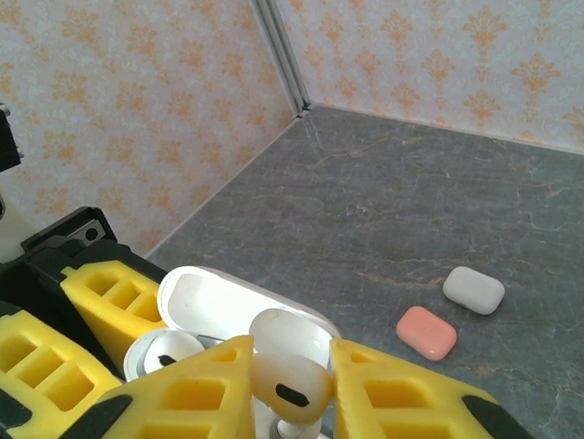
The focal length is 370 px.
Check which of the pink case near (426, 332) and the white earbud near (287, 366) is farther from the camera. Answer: The pink case
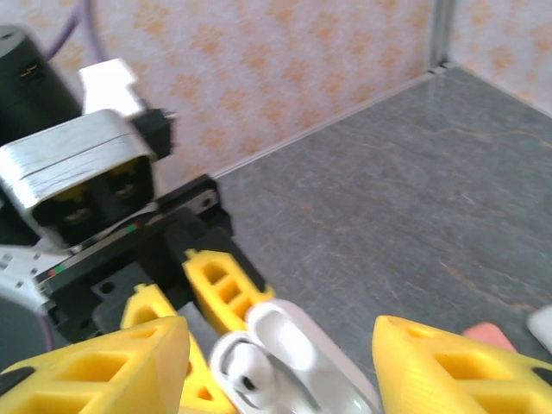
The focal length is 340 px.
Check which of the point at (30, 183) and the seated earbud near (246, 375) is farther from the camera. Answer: The seated earbud near (246, 375)
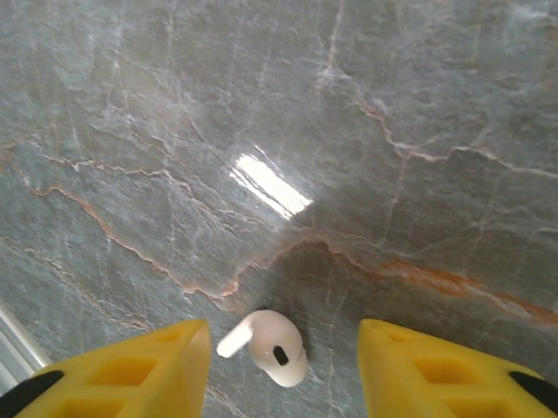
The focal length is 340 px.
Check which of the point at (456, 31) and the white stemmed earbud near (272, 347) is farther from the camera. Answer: The white stemmed earbud near (272, 347)
